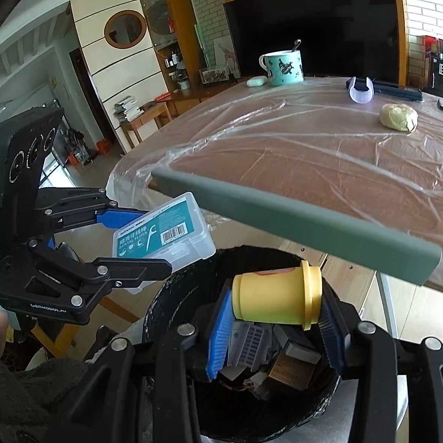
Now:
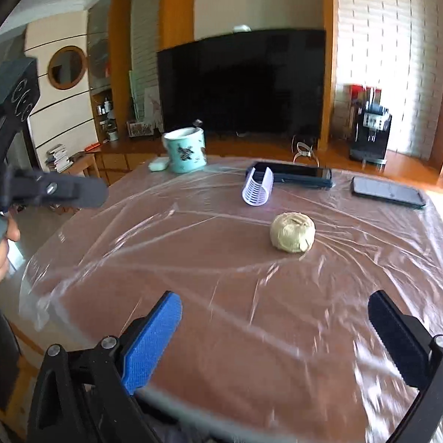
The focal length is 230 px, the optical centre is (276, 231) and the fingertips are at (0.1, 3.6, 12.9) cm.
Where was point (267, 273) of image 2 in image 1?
[383, 139]
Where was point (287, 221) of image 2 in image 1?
[394, 106]
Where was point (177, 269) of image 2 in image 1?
[299, 134]
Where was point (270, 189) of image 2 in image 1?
[372, 92]
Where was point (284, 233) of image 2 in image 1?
[394, 112]
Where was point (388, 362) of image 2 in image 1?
out of view
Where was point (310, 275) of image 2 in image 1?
[418, 145]
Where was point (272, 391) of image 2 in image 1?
[404, 211]
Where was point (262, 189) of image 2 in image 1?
[366, 89]
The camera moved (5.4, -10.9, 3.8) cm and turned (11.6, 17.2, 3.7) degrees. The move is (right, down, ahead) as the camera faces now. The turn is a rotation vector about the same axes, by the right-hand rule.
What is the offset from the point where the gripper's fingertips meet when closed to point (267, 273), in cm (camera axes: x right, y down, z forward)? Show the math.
In image 1: (383, 139)
Lens distortion: too large to triangulate
Depth by eye ≈ 24.8 cm
Right of the camera = (x − centre x) × depth ÷ focal length = (267 − 276) × 24.8 ÷ 230 = -1.0 cm
Down from the camera = (y − centre y) × depth ÷ focal length = (273 − 231) × 24.8 ÷ 230 = 4.5 cm
Offset = (right, down, depth) − fingertips = (-1.0, 4.5, 24.8) − (0.1, 3.6, 12.9) = (-1.1, 0.9, 11.9) cm
Between the fingers? no
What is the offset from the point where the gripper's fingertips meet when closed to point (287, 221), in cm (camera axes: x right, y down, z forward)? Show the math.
In image 1: (394, 106)
Lens distortion: too large to triangulate
Depth by eye ≈ 28.0 cm
Right of the camera = (x − centre x) × depth ÷ focal length = (287 − 276) × 28.0 ÷ 230 = 1.3 cm
Down from the camera = (y − centre y) × depth ÷ focal length = (221 − 231) × 28.0 ÷ 230 = -1.2 cm
Offset = (right, down, depth) − fingertips = (1.3, -1.2, 28.0) − (0.1, 3.6, 12.9) = (1.2, -4.8, 15.1) cm
Between the fingers? no
